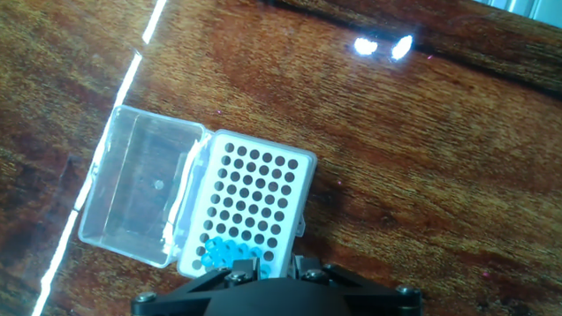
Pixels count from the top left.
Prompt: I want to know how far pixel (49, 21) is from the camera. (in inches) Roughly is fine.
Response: Roughly 15 in from the viewpoint.

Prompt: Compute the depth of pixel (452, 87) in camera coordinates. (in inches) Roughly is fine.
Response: 14 in.

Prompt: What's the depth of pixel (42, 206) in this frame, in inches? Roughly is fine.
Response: Somewhere near 15 in.

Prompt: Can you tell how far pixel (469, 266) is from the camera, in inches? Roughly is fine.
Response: 14 in from the camera.

